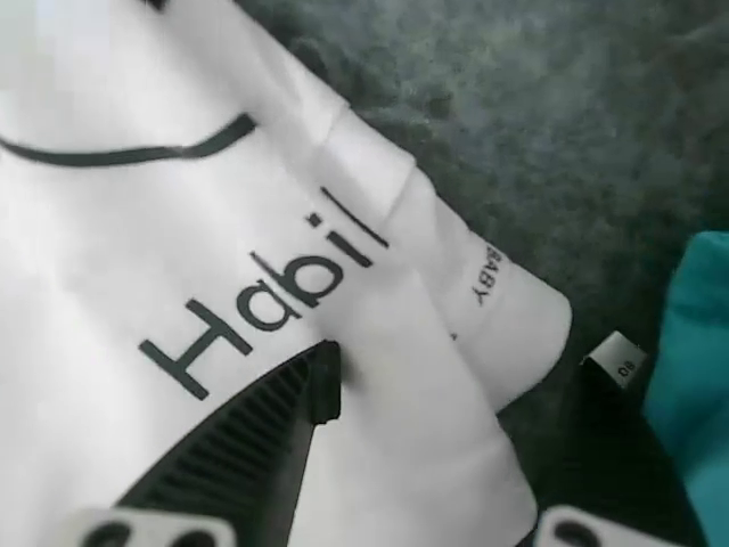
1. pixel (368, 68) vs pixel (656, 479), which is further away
pixel (368, 68)
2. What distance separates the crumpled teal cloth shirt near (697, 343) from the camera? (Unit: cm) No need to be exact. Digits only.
11
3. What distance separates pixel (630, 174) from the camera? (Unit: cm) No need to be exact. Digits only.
12
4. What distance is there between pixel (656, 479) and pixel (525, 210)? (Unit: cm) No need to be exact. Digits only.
6
